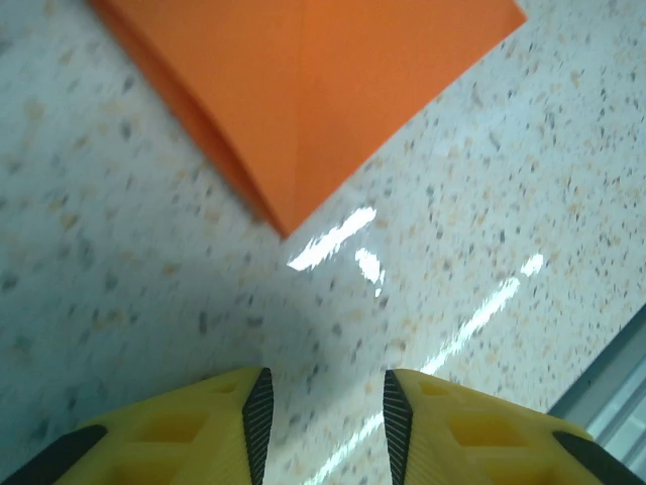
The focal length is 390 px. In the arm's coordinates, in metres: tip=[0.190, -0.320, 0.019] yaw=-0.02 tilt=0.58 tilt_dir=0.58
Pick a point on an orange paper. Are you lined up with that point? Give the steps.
Orange paper: pixel (290, 90)
Spot straight below the gripper: (311, 370)
Offset right in the picture: about -0.006 m
Offset up in the picture: about 0.067 m
Picture right, in the arm's axes = (cos(yaw), sin(yaw)) = (cos(-0.02), sin(-0.02)) = (1.000, -0.020)
Picture up, in the arm's axes = (-sin(yaw), cos(yaw)) = (0.020, 1.000)
Move = offset right * picture right + offset up * picture up = -0.006 * (1.000, -0.020) + 0.067 * (0.020, 1.000) = (-0.005, 0.067) m
New position = tip + move = (0.190, -0.320) + (-0.005, 0.067) = (0.185, -0.253) m
Length of the move = sqrt((-0.005)^2 + 0.067^2) = 0.067 m
Lined up (within 0.02 m)? 0.067 >= 0.02, so no
